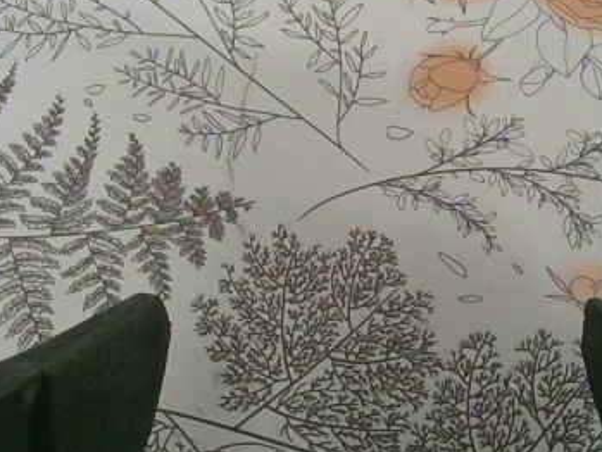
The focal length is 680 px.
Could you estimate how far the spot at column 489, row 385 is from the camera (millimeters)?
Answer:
About 163 mm
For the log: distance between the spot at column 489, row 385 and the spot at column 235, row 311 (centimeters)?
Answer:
About 6.7 cm
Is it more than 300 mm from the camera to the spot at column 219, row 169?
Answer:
No
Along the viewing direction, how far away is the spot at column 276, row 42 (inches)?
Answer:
About 7.7 in
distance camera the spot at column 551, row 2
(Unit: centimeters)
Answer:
About 18.7 cm
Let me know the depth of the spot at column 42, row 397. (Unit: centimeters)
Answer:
About 9.8 cm
